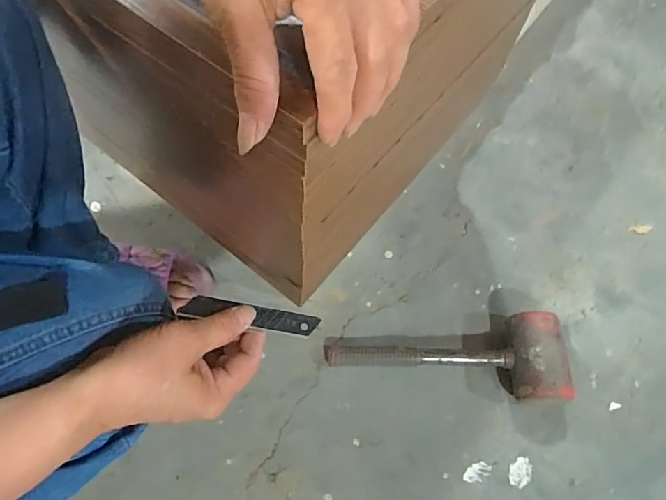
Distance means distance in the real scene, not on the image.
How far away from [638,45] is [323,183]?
886mm

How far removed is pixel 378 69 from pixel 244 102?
0.063 metres

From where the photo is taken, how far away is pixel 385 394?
586mm

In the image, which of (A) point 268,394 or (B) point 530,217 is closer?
(A) point 268,394

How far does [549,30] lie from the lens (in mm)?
881

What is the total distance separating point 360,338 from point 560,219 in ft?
1.169

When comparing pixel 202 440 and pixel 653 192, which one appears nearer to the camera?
pixel 202 440

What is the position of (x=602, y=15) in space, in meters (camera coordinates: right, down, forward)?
(0.514, -0.445, 0.918)

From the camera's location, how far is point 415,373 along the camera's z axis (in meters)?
0.599

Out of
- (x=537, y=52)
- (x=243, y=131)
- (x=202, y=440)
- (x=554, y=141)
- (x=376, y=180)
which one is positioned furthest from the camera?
(x=537, y=52)

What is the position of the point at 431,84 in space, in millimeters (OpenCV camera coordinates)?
(74, -124, 361)

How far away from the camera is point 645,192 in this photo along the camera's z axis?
74.1 cm

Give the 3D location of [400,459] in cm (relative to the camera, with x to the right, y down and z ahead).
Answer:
(7.8, 24.1, 55.7)

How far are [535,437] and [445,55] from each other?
0.461 meters

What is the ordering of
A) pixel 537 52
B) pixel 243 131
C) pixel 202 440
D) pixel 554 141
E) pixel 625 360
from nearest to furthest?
1. pixel 243 131
2. pixel 202 440
3. pixel 625 360
4. pixel 554 141
5. pixel 537 52

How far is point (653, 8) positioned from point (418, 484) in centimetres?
98.7

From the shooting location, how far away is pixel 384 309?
63.8 centimetres

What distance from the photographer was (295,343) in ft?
1.991

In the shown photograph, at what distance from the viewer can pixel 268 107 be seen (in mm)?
223

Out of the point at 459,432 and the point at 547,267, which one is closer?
the point at 459,432

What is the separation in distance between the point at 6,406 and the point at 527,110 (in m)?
0.799

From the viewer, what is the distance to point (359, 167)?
0.351 meters

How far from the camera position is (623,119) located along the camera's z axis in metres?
0.802
